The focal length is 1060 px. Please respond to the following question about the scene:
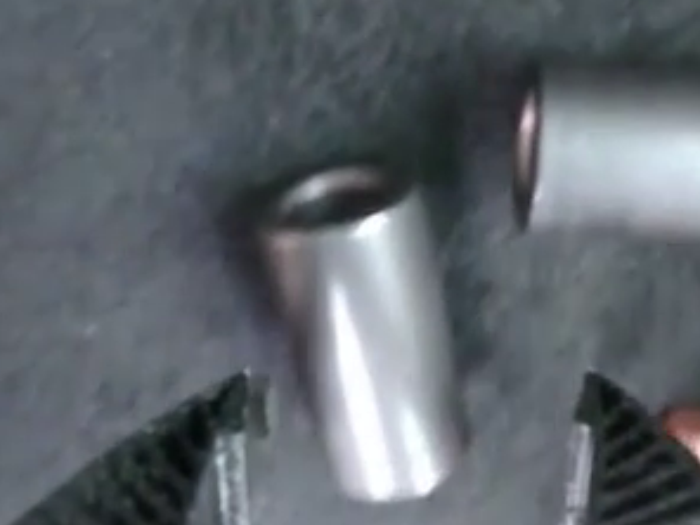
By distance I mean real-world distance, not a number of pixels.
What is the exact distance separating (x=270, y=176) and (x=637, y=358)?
0.05 metres

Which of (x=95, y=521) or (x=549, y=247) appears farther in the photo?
(x=549, y=247)

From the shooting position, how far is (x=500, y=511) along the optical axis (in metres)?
0.15

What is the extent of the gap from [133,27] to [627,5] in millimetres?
55

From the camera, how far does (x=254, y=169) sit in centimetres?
12.8

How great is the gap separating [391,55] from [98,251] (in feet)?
0.15

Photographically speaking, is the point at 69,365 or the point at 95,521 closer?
the point at 95,521

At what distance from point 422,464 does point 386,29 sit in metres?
0.06

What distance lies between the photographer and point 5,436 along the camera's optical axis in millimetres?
149

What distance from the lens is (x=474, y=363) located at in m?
0.14

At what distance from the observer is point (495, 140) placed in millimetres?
126

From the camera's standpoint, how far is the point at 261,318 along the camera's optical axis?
0.14 meters

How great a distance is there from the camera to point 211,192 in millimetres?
130

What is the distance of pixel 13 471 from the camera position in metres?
0.15

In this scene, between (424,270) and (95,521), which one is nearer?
(95,521)

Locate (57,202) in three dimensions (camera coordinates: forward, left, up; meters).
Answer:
(0.132, 0.036, 0.007)

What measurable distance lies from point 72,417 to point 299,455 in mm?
32

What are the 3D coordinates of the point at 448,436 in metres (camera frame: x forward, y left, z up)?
(0.137, -0.013, -0.022)

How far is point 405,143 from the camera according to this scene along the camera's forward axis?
0.12 meters

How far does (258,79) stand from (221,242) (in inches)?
0.91

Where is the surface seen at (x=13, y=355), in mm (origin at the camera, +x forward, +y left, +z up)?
(143, 45, -12)
